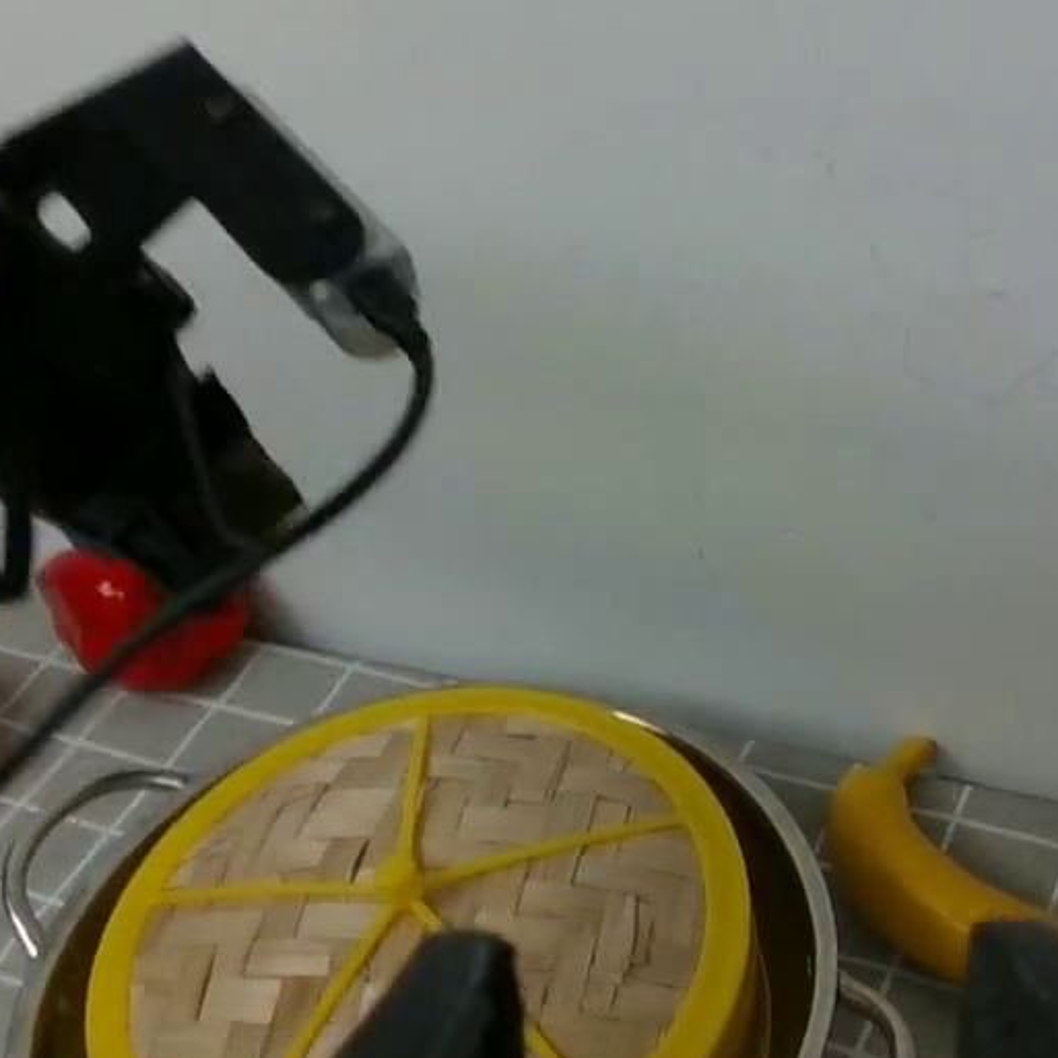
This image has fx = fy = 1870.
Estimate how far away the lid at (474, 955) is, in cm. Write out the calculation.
True size ≈ 22.8 cm
Edges: (101, 932), (751, 973)
Apparent size = √((751 - 101)² + (973 - 932)²) = 651 px
Distance from the camera = focal length · true size / apparent size = 1870 · 22.8 / 651 = 65.5 cm
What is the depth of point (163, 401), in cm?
45.6
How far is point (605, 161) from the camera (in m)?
0.635
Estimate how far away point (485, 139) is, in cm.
64.5
